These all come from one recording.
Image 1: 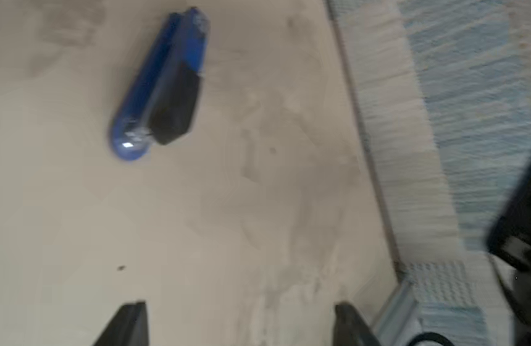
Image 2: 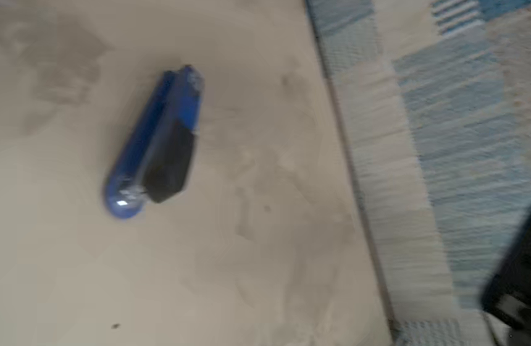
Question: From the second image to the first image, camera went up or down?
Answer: Down.

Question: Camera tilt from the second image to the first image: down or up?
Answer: Down.

